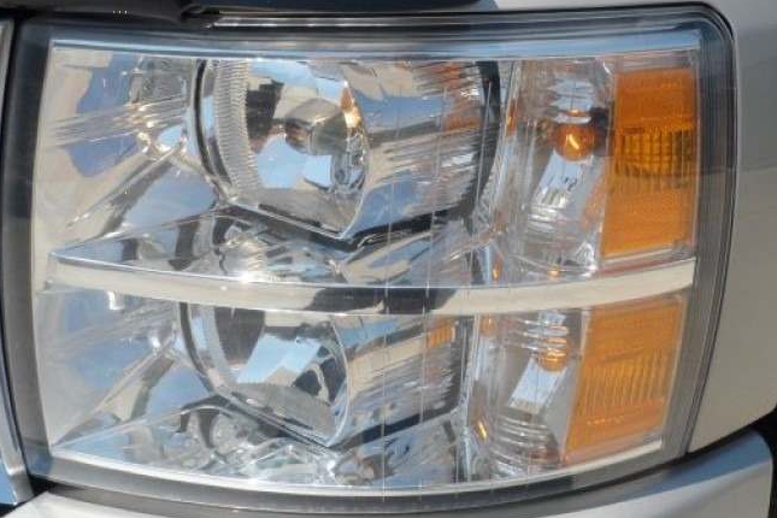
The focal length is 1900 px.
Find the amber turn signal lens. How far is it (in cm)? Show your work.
Location: (653, 164)
Opposite edges: (641, 254), (663, 70)
Apparent size = sqrt((663 - 641)^2 + (254 - 70)^2) = 185 px
True size ≈ 11.1 cm
Distance = focal length * true size / apparent size = 1900 * 11.1 / 185 = 114.0 cm
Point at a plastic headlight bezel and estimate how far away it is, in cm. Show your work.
Location: (349, 45)
Opposite edges: (5, 277), (730, 169)
Apparent size = sqrt((730 - 5)^2 + (277 - 169)^2) = 733 px
True size ≈ 43.6 cm
Distance = focal length * true size / apparent size = 1900 * 43.6 / 733 = 113.0 cm
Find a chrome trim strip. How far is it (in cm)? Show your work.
Location: (365, 294)
Opposite edges: (48, 280), (690, 284)
Apparent size = sqrt((690 - 48)^2 + (284 - 280)^2) = 642 px
True size ≈ 37.6 cm
Distance = focal length * true size / apparent size = 1900 * 37.6 / 642 = 111.3 cm
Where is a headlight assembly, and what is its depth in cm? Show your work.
Location: (369, 251)
Opposite edges: (9, 281), (724, 222)
Apparent size = sqrt((724 - 9)^2 + (281 - 222)^2) = 717 px
True size ≈ 42.4 cm
Distance = focal length * true size / apparent size = 1900 * 42.4 / 717 = 112.4 cm
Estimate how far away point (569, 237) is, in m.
1.13
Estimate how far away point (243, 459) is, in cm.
114.1
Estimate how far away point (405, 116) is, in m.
1.09
